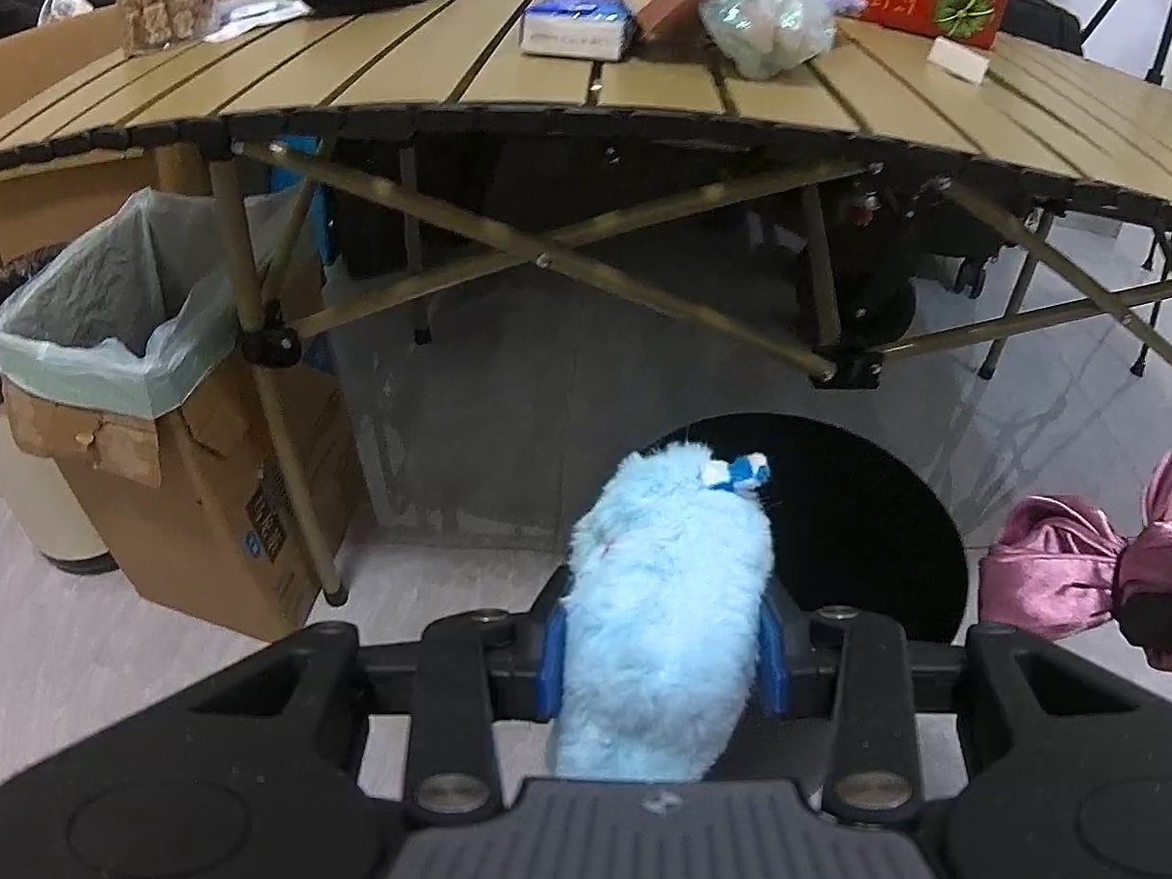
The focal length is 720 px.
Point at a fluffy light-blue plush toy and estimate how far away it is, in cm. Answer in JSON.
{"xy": [673, 550], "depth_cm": 12.7}
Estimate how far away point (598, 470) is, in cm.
82.6
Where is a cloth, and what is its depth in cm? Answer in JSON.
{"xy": [1059, 567], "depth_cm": 23.0}
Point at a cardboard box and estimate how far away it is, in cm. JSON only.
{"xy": [185, 502], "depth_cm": 45.6}
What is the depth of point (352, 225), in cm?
101.1
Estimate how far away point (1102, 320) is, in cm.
124.4
